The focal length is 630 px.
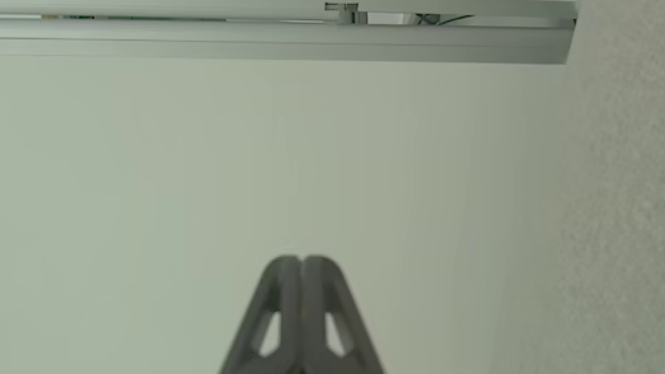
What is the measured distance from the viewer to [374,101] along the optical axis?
0.71 m

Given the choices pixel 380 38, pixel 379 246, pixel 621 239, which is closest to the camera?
pixel 621 239

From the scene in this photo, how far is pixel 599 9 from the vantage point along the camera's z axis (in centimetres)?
34.0

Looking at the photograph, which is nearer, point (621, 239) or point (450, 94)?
point (621, 239)

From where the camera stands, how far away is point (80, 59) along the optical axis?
68.0cm

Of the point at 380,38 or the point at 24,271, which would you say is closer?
the point at 380,38

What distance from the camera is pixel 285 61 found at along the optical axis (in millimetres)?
685

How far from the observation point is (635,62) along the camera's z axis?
28.9 centimetres

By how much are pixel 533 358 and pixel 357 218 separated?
1.370 feet

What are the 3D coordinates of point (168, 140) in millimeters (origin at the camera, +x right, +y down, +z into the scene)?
(-193, -54, 729)

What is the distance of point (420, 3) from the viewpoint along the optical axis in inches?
26.11

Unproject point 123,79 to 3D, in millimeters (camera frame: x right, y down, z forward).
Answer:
(-231, -119, 692)

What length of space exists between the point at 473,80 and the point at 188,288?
459 mm

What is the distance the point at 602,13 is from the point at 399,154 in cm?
41.5

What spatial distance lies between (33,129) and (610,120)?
63.4 cm

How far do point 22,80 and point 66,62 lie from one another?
2.30 inches

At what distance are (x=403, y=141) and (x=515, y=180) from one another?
0.15 m

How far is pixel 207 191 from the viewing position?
764mm

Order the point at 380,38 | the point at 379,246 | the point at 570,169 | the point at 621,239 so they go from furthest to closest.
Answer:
the point at 379,246
the point at 380,38
the point at 570,169
the point at 621,239

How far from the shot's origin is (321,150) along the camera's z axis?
2.426 feet

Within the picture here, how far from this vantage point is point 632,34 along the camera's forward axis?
292 millimetres

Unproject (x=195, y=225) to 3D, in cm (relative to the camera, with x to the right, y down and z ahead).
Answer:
(-17.6, 5.0, 79.0)

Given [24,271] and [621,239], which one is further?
[24,271]
